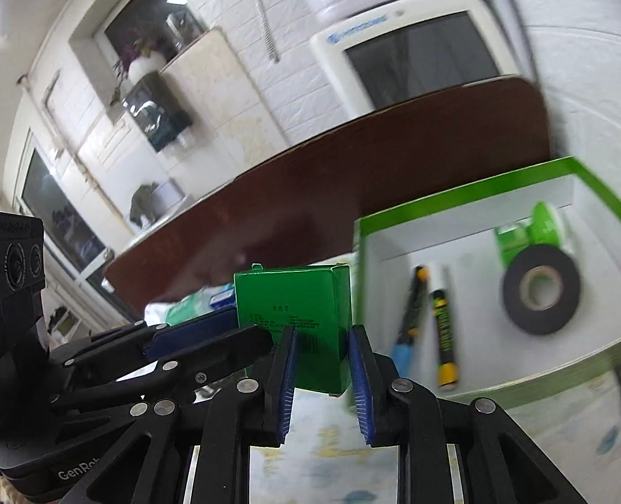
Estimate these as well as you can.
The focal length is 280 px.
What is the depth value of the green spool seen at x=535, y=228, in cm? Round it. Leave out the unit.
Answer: 19
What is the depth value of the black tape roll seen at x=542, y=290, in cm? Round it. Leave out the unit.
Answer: 16
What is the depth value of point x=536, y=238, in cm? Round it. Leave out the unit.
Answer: 19
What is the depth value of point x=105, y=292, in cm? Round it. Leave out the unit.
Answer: 182
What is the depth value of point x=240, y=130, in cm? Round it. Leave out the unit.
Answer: 80
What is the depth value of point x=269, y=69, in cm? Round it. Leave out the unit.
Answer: 67
